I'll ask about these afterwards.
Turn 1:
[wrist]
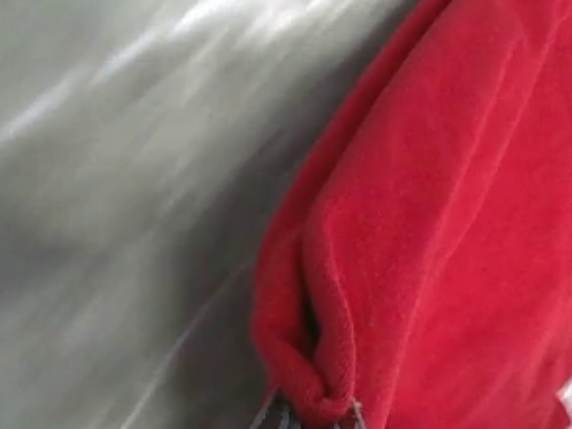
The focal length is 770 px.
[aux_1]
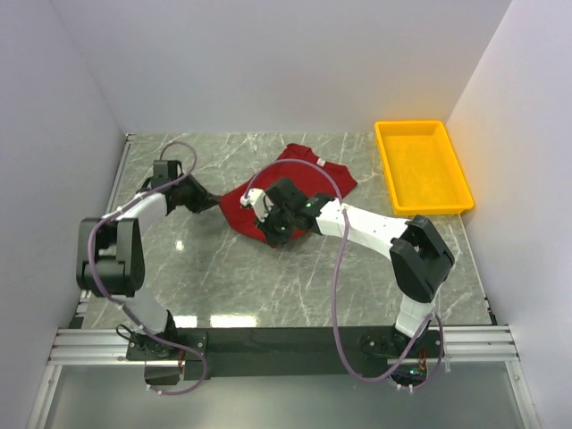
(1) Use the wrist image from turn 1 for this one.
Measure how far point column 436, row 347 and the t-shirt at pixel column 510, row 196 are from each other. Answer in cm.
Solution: 6.5 cm
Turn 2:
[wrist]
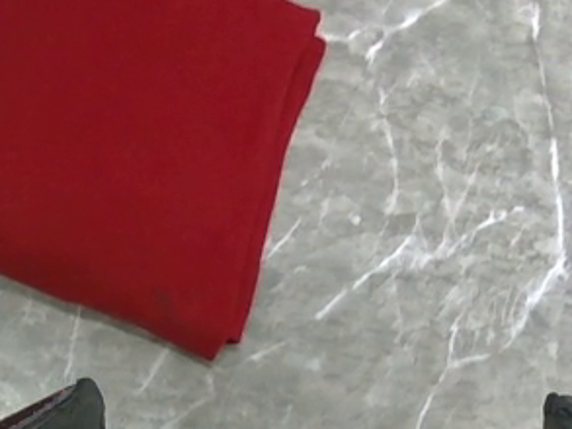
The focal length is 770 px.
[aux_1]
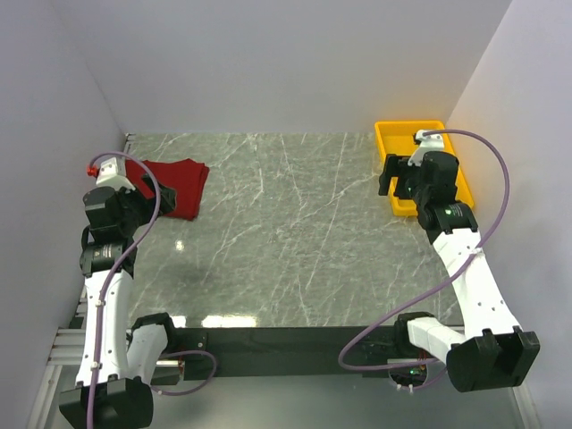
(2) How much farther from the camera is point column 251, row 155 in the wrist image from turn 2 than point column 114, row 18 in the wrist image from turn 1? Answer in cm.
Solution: 25.3 cm
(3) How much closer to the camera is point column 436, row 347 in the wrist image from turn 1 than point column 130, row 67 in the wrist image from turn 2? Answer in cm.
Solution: 12.7 cm
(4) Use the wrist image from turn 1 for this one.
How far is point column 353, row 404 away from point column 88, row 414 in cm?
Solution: 10.0 cm
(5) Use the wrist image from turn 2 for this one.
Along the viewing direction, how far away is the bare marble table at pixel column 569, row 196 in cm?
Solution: 50.9 cm
